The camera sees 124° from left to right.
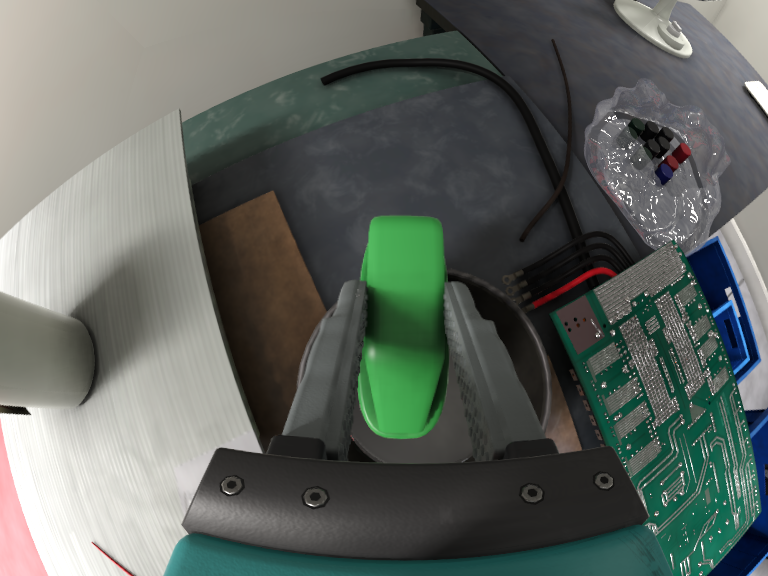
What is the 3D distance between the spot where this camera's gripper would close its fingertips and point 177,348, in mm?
149

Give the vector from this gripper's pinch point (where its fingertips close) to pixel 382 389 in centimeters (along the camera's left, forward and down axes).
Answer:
(1.1, -1.2, 4.2)

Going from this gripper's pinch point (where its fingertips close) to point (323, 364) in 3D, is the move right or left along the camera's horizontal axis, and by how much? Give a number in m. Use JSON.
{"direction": "left", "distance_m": 0.028}

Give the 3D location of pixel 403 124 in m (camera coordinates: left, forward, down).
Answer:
(-0.021, 0.356, -0.177)

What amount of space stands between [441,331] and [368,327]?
0.105ft

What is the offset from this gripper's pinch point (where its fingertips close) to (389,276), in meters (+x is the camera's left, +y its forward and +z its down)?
(0.007, -0.007, -0.010)

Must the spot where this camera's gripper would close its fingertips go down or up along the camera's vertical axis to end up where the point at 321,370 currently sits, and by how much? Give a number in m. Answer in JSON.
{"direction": "down", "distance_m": 0.020}

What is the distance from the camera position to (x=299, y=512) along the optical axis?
1.90 inches

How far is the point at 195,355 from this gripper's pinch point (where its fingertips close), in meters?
0.136

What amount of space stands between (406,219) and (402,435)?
0.106 metres

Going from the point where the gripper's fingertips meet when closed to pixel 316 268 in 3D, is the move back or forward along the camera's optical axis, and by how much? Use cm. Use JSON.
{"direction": "forward", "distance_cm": 14.3}

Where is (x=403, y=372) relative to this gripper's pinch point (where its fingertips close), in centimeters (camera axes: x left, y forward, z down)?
(0.1, -1.5, 3.3)

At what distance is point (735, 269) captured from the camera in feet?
3.533

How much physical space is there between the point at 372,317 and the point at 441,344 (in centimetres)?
3.3

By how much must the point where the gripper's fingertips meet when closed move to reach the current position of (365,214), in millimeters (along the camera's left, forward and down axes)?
(27, 157, -73)

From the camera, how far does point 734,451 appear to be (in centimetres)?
20.4

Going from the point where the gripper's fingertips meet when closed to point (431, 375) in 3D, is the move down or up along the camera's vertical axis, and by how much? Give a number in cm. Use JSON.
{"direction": "down", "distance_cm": 3.4}

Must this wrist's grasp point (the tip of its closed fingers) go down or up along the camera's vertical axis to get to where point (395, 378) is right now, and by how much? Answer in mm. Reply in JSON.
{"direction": "down", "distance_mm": 36}

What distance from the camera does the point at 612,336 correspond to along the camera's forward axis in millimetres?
245

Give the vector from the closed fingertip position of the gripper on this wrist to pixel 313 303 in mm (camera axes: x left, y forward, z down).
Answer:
(70, 130, 9)
